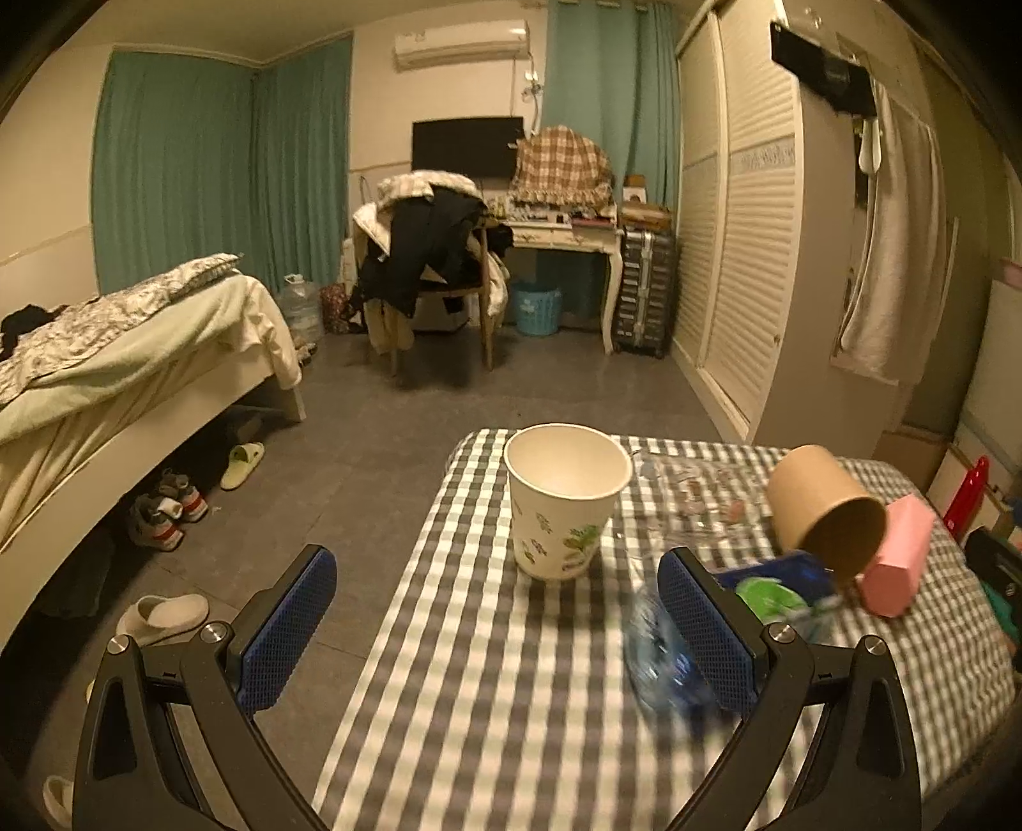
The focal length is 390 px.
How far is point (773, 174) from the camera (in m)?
0.841
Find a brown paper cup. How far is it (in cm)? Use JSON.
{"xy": [796, 495], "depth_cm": 21.1}
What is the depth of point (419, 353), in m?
2.043
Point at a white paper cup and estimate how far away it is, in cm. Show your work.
Position in the image: (569, 474)
Edges: (564, 423), (578, 574)
Size in pixels = sqrt((578 - 564)**2 + (574 - 423)**2) = 152 px
True size ~ 9.3 cm
Depth = focal length * true size / size in pixels = 390 * 9.3 / 152 = 23.9 cm
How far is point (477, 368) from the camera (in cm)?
187.1
